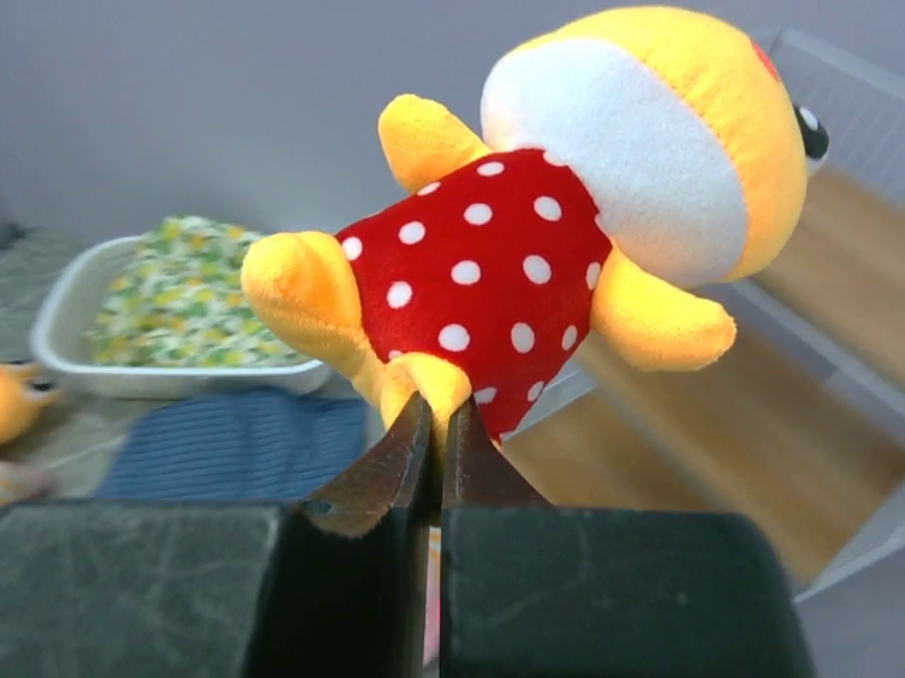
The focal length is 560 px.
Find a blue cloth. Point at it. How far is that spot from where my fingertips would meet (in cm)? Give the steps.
Where the fingertips would meet: at (443, 405), depth ~ 14.9 cm
Blue cloth: at (259, 444), depth ~ 61.5 cm
Ahead = object depth - fingertip depth = 61.5 - 14.9 = 46.6 cm
Right of the fingertips ~ -22.1 cm
Down from the fingertips ~ 10.2 cm
Straight-line distance = sqrt(ahead**2 + right**2 + down**2) = sqrt(46.6**2 + (-22.1)**2 + 10.2**2) = 52.6 cm
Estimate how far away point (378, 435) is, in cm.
69.5
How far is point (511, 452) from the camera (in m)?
0.69
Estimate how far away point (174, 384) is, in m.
0.65
